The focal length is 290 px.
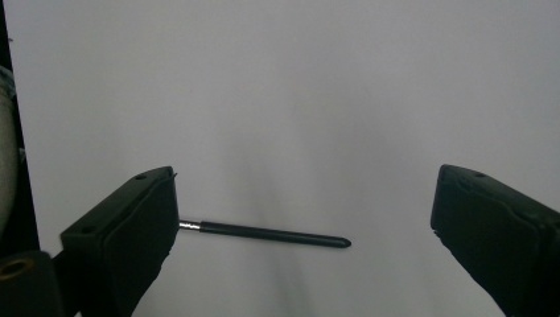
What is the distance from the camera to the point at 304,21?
0.234m

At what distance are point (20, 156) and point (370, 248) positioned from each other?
25.0 cm

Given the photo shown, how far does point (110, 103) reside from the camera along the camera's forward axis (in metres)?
0.205

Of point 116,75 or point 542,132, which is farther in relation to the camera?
point 542,132

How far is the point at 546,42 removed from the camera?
0.827 ft

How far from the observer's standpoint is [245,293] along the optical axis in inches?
7.45

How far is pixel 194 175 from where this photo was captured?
201 millimetres

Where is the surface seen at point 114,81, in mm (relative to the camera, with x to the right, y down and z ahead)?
(-121, -56, 209)

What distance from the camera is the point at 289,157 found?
0.211 m

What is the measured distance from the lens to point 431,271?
203 mm

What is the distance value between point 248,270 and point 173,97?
0.441ft

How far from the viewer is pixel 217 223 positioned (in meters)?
0.195

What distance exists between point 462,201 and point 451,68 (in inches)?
8.12

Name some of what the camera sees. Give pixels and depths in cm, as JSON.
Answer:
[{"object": "pen", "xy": [264, 233], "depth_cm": 19.6}]

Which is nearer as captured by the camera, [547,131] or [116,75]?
[116,75]

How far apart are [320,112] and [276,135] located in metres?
0.038

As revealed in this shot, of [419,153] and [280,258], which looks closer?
[280,258]

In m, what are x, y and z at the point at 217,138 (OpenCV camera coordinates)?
(-0.045, -0.015, 0.208)
